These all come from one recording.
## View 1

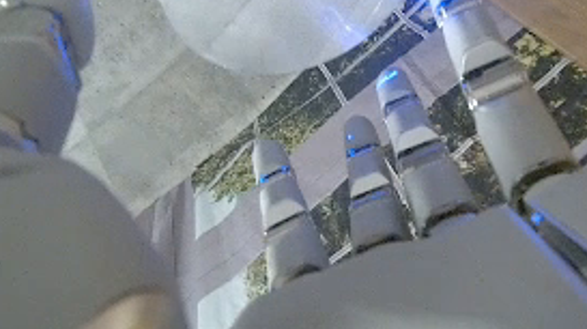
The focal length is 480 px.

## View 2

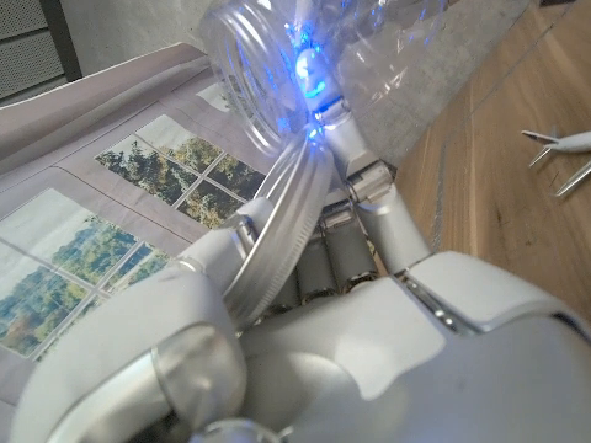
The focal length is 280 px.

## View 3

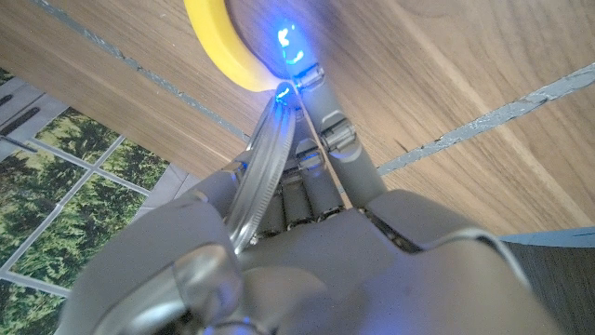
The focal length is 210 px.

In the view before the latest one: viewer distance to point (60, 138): 62.4 centimeters
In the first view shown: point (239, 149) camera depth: 107.8 centimeters
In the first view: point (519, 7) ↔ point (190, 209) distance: 73.7 centimeters
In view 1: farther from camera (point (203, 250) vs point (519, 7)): point (203, 250)
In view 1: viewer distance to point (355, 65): 96.2 centimeters
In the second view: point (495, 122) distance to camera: 49.7 centimeters
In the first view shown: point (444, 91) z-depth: 76.2 centimeters
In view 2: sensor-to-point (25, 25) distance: 107.5 centimeters
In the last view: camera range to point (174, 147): 44.8 centimeters
